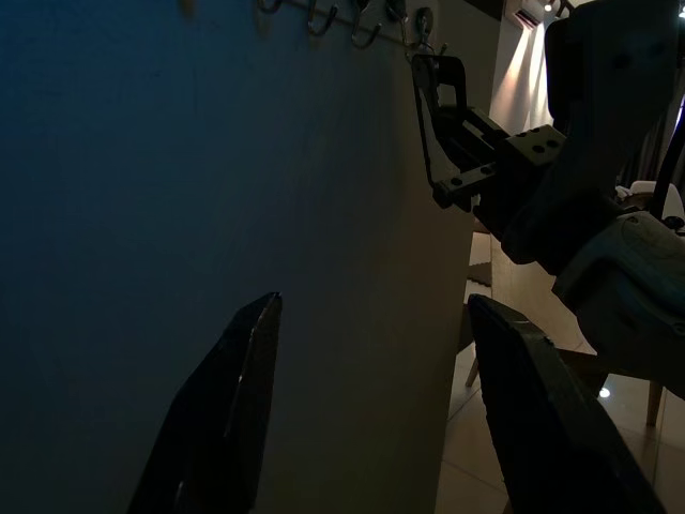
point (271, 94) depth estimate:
9 inches
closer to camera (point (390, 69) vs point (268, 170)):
point (268, 170)
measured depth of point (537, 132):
9 inches
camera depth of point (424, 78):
11 inches
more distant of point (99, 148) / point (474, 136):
point (474, 136)
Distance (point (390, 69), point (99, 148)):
8 inches
